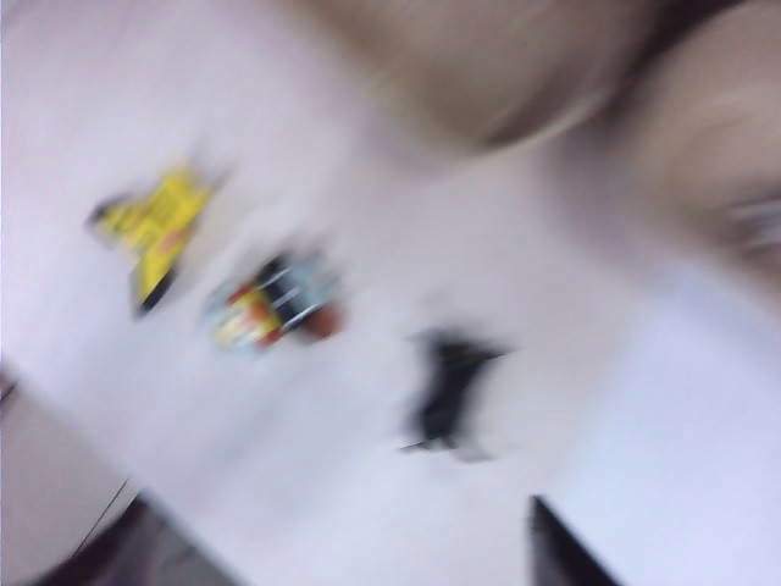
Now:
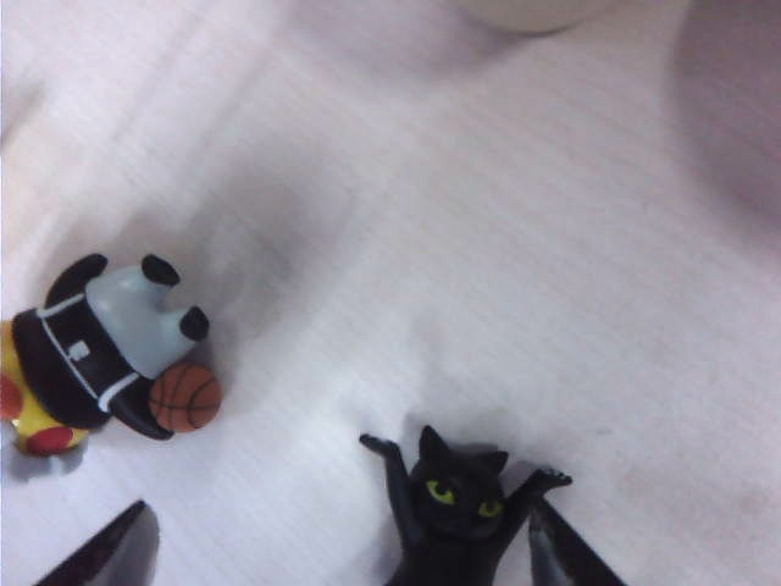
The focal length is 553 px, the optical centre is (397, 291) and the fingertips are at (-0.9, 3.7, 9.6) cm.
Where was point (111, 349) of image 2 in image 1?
[305, 292]
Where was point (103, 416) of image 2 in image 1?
[298, 323]
